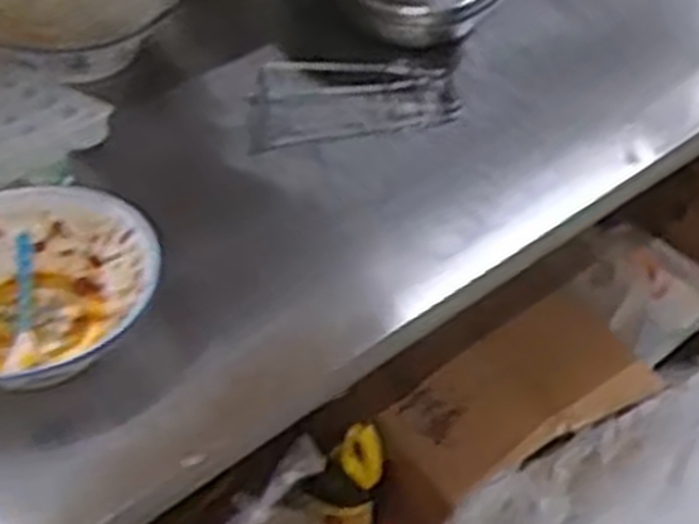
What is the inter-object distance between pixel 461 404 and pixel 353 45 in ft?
1.572

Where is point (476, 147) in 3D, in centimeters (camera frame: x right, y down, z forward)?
(13.4, -12.0, 112.8)

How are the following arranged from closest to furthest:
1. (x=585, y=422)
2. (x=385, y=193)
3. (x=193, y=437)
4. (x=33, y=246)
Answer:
(x=193, y=437)
(x=33, y=246)
(x=385, y=193)
(x=585, y=422)

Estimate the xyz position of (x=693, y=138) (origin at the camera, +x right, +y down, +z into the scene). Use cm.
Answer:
(38.1, -13.7, 117.2)

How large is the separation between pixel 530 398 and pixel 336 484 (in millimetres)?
273

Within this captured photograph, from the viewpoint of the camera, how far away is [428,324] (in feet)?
3.293

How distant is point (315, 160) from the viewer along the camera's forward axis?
1.124 metres

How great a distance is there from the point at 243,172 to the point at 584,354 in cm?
54.8

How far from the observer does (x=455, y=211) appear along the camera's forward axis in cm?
106.0

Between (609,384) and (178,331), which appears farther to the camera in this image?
(609,384)

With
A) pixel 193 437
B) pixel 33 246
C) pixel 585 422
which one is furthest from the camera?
pixel 585 422

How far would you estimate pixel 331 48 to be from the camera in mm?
1232

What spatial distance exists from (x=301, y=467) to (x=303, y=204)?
350mm

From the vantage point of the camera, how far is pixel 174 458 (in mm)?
834

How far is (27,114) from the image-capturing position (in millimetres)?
1055

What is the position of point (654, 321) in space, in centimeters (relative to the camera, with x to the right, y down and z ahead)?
(50.1, 9.7, 173.3)

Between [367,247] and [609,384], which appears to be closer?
[367,247]

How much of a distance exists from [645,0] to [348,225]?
0.566 meters

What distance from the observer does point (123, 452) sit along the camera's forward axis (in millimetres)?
840

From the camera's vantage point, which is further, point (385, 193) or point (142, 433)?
point (385, 193)

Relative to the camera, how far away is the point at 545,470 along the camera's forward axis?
1.310 m

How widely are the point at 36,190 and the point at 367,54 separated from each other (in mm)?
433

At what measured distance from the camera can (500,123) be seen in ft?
3.791
